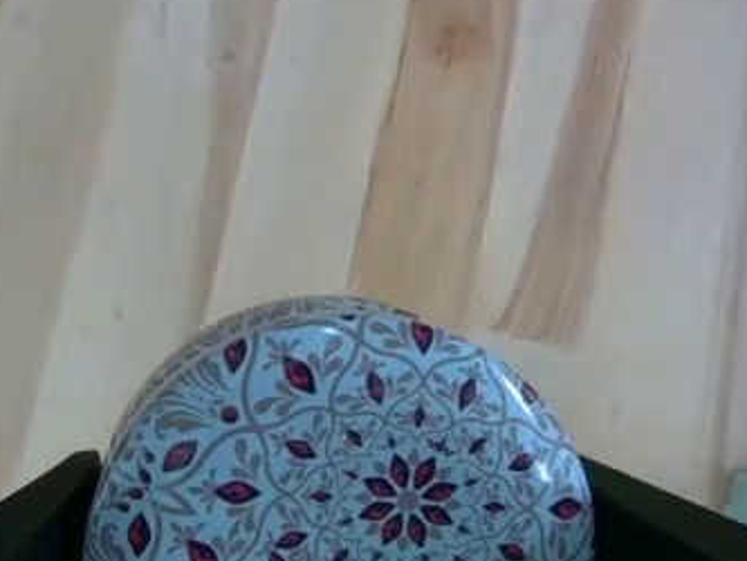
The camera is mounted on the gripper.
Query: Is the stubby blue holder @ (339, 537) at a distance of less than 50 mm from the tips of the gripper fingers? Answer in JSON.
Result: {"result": true}
